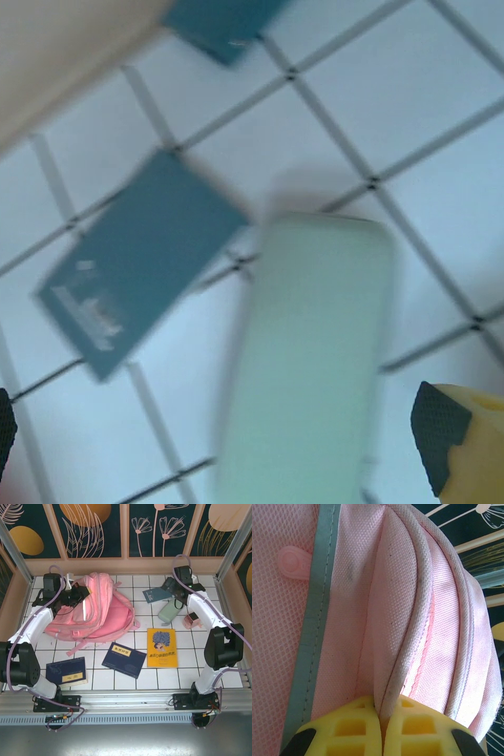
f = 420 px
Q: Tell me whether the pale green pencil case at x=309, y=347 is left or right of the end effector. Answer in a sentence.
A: I'd say right.
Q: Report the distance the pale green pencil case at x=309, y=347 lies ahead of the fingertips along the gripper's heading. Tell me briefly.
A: 10.2 centimeters from the fingertips.
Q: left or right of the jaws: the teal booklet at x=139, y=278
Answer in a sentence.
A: I'm going with left.
